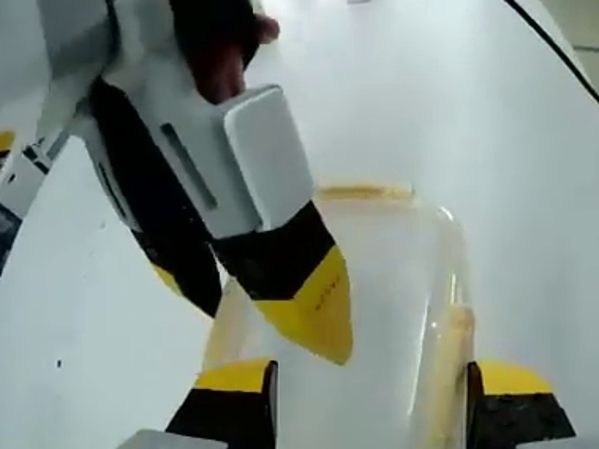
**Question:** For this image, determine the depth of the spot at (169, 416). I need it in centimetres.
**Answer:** 24

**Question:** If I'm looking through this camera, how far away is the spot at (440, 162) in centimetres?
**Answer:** 25

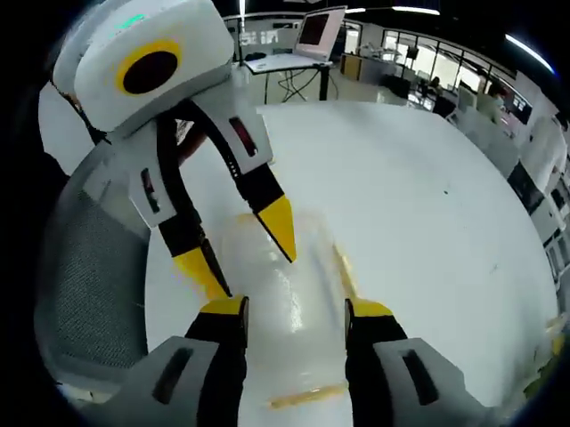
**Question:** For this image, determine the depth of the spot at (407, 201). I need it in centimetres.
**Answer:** 30

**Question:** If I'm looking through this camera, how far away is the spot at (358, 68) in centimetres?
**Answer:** 348

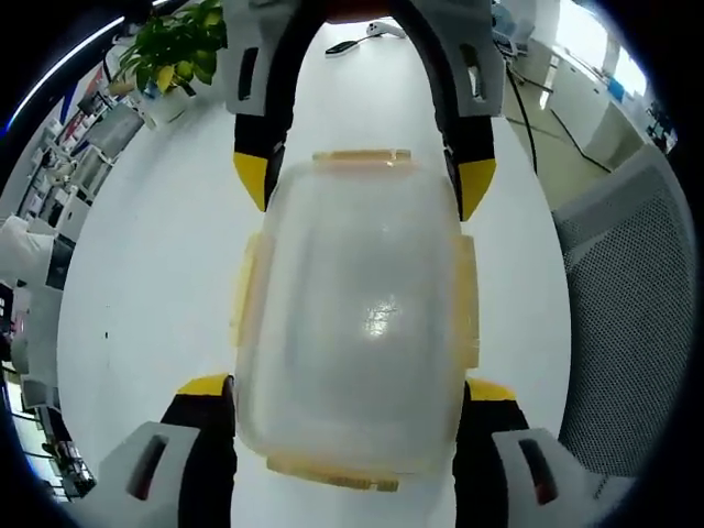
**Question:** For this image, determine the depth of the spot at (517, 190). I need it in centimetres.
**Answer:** 19

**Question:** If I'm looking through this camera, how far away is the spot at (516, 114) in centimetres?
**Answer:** 128

